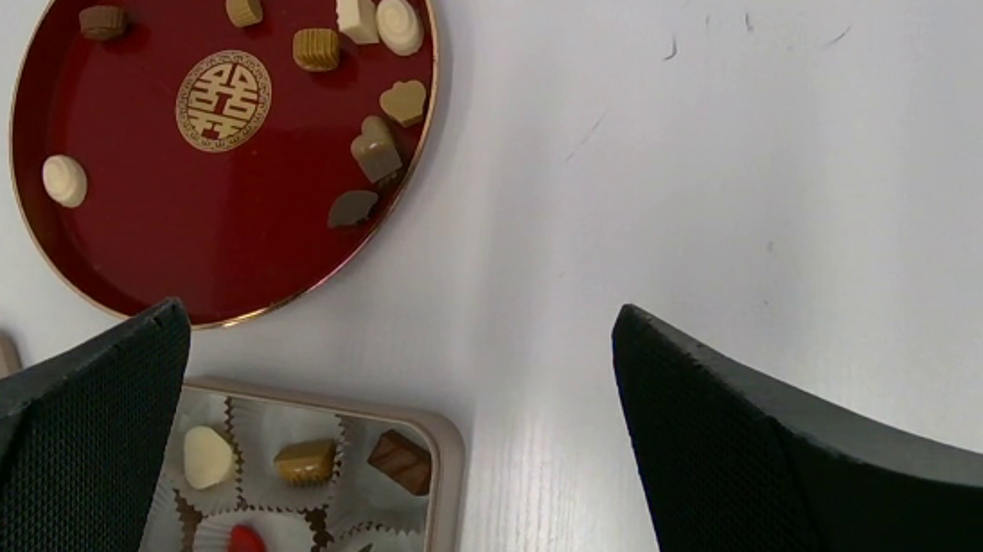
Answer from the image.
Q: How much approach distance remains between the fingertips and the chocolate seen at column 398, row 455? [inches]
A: Around 2.6 in.
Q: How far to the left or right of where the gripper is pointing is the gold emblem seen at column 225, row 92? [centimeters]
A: Left 12.0 cm.
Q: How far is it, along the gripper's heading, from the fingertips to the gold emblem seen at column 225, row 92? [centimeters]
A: Around 28.5 cm.
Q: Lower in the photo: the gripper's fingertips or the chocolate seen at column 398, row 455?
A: The chocolate seen at column 398, row 455.
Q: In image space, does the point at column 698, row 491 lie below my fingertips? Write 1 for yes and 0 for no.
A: 1.
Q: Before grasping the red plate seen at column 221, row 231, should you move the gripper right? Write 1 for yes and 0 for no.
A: 0
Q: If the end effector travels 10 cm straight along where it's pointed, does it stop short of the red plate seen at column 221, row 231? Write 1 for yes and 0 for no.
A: 1
